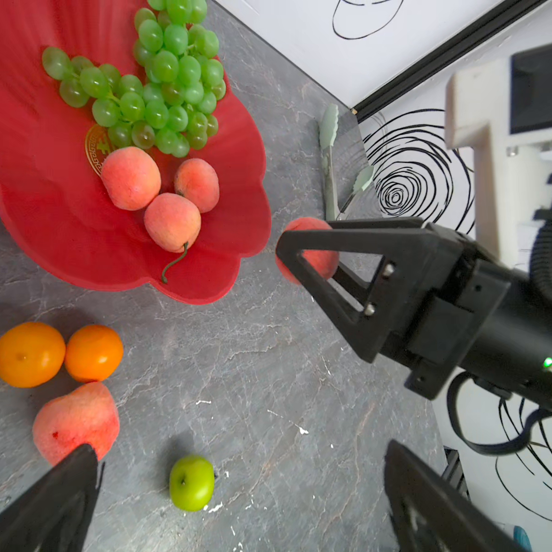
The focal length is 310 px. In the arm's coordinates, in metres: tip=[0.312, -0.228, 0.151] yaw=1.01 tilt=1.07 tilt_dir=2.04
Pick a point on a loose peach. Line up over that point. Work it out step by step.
Loose peach: at (76, 423)
Where the gripper would land: (106, 436)
Error right in the picture ≈ -0.017 m
Error up in the picture ≈ 0.007 m
Picture right, in the arm's axes = (cos(yaw), sin(yaw)) = (cos(1.01), sin(1.01)) = (0.532, 0.847)
Picture up, in the arm's axes = (-sin(yaw), cos(yaw)) = (-0.847, 0.532)
Move = error right * picture right + error up * picture up = -0.017 * (0.532, 0.847) + 0.007 * (-0.847, 0.532) = (-0.015, -0.011) m
Goal = tip + move = (0.312, -0.228) + (-0.015, -0.011) = (0.297, -0.239) m
Length of the move = sqrt((-0.015)^2 + (-0.011)^2) = 0.019 m
Already lined up (within 0.02 m)? 0.019 < 0.02, so yes
